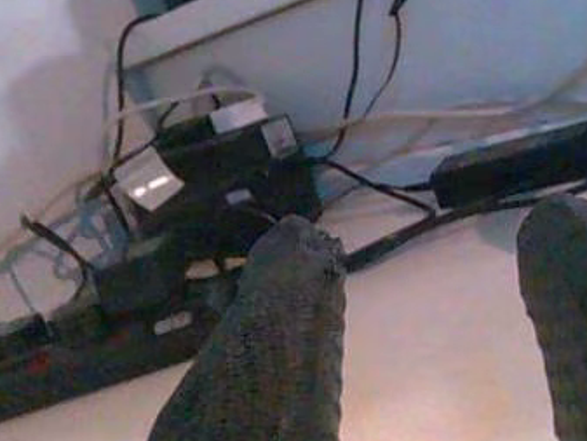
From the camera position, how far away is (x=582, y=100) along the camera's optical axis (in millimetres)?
524

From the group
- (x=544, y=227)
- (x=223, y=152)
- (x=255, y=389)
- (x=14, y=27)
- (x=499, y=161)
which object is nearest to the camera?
(x=255, y=389)

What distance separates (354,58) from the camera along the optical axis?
0.636 meters

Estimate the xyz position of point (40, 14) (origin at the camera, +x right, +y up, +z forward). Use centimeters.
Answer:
(-26.2, 21.5, 75.9)

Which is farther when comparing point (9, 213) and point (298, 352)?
point (9, 213)

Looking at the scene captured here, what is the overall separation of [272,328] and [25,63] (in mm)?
742

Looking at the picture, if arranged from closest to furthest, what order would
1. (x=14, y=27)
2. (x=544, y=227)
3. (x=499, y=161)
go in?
(x=544, y=227), (x=499, y=161), (x=14, y=27)

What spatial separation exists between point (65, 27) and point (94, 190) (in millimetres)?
196

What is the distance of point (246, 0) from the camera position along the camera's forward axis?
0.676 meters

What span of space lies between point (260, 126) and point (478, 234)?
0.243 meters

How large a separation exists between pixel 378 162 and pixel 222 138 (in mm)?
146

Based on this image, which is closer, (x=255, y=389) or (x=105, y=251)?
(x=255, y=389)

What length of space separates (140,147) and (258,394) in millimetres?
678

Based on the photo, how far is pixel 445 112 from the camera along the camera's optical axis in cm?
59.7

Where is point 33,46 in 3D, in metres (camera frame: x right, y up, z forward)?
(-0.265, 0.180, 0.751)

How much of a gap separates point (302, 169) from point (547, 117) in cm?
23.4

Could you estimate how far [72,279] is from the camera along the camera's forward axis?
0.739 meters

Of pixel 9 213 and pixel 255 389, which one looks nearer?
pixel 255 389

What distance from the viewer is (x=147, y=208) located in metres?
0.631

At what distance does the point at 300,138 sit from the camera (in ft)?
2.300

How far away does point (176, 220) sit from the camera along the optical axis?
644mm

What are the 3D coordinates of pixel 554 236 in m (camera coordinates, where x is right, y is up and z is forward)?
(0.034, -0.002, 0.087)

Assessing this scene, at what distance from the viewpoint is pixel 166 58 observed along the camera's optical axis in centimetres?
79.5
